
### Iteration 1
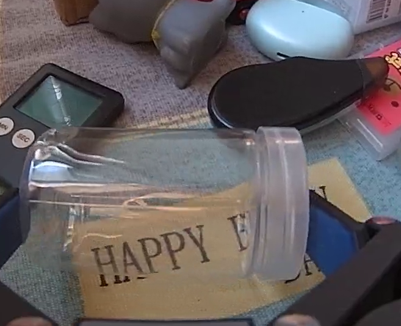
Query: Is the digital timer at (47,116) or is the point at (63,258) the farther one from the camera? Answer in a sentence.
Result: The farther one is the digital timer at (47,116).
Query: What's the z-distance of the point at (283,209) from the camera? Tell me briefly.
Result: Approximately 13.2 cm.

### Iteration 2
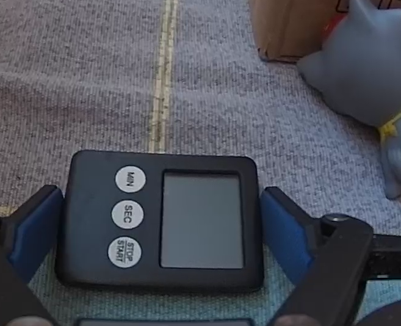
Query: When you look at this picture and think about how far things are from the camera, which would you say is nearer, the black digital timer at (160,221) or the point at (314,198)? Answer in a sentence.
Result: The black digital timer at (160,221) is nearer the lens.
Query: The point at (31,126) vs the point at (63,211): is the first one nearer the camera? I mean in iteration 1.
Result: No.

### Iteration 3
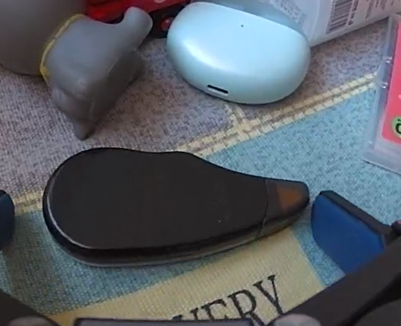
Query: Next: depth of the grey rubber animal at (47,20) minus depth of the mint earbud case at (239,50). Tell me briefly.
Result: Approximately -2.4 cm.
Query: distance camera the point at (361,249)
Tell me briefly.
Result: Close to 11.1 cm.
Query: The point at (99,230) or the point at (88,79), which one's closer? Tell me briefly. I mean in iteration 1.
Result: Should be the point at (99,230).
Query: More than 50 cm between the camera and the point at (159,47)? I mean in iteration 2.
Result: No.
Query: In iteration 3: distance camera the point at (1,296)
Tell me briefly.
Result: 7.0 cm.
